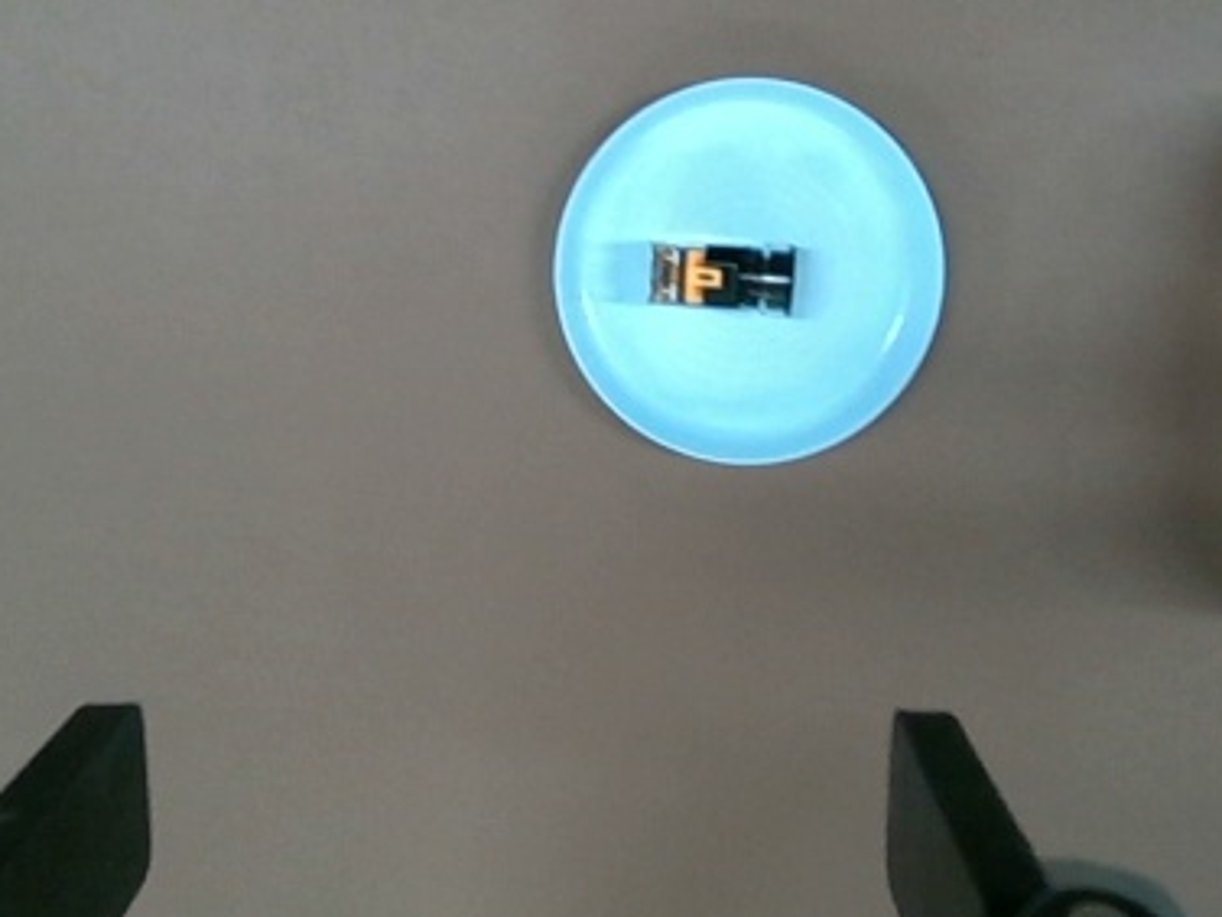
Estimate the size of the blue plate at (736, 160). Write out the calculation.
Real size ≈ 18.8 cm
Edges: (554, 271), (944, 271)
Apparent size = 944 - 554 = 390 px
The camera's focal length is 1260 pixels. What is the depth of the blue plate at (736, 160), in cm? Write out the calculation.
Depth = focal length * real size / apparent size = 1260 * 18.8 / 390 = 60.7 cm
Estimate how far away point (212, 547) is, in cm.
64.5
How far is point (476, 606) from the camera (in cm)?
64.4
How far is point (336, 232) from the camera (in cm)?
62.9
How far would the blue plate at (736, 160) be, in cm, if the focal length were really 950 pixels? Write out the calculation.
Depth = focal length * real size / apparent size = 950 * 18.8 / 390 = 45.8 cm
